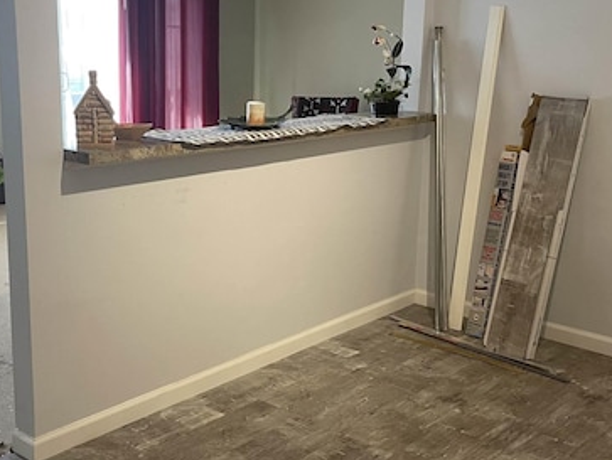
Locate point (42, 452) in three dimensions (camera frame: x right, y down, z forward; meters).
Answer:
(-0.88, 0.75, 2.60)

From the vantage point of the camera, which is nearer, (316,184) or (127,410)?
(127,410)

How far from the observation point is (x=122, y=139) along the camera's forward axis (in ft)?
9.10

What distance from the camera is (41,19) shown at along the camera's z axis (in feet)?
7.68

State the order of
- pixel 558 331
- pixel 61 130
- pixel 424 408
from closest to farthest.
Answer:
1. pixel 61 130
2. pixel 424 408
3. pixel 558 331

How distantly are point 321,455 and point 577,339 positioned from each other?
1645 mm

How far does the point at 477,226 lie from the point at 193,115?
13.8 ft

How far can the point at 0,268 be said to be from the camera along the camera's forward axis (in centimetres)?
473

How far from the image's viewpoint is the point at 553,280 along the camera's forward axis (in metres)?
3.78

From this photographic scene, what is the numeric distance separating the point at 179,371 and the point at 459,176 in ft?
5.93

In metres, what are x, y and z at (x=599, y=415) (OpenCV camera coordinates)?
(1.12, 0.71, 3.09)

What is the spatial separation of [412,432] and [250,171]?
1191mm

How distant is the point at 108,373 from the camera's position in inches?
110

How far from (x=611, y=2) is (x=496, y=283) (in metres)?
1.32

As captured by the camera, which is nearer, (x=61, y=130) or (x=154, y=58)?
(x=61, y=130)

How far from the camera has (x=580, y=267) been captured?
3.71 meters

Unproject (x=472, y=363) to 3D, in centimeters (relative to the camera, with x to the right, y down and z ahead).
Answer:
(74, 59, 355)

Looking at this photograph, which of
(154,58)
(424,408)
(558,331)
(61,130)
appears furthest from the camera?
(154,58)

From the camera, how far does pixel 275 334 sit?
11.4ft

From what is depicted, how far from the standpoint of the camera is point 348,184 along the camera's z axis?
3.72 metres

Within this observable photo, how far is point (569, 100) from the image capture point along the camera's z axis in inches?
141

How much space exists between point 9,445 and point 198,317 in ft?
2.75

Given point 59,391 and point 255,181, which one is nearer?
point 59,391
